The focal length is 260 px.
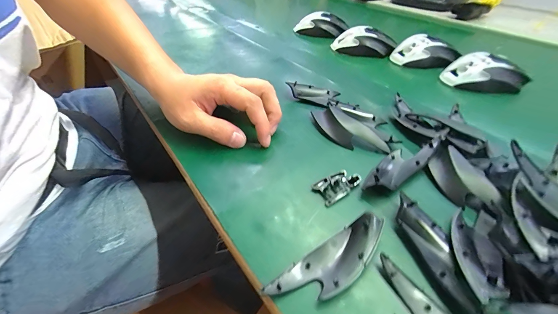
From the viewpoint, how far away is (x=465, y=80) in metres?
0.37

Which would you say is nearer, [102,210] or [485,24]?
[102,210]

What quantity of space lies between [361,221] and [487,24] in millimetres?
647

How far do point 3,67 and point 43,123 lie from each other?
0.09m

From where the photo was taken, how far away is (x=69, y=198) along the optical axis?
350mm

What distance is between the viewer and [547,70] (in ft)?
1.59

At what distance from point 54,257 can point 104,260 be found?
0.162 ft

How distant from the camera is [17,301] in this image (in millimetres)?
283

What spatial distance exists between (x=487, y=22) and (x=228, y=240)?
71.9cm

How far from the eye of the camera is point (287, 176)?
279mm

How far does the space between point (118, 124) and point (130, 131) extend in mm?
21

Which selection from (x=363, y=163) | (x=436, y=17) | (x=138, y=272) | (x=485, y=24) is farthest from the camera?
(x=436, y=17)

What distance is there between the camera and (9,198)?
0.867ft

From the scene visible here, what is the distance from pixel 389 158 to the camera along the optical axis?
0.888 ft

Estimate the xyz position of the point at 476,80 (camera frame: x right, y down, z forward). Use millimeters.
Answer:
(273, -106, 366)

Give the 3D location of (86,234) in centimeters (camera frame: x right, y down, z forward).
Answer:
(-23.3, 9.3, 32.0)

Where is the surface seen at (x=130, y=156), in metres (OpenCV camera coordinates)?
(-0.249, 0.000, 0.443)

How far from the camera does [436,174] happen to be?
24.9 cm

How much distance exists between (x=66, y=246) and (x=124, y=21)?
0.915ft

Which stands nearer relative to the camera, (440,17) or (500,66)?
(500,66)

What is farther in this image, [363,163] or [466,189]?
[363,163]

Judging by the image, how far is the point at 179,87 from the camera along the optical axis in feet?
0.99

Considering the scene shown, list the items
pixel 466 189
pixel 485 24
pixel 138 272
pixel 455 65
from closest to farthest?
pixel 466 189, pixel 138 272, pixel 455 65, pixel 485 24
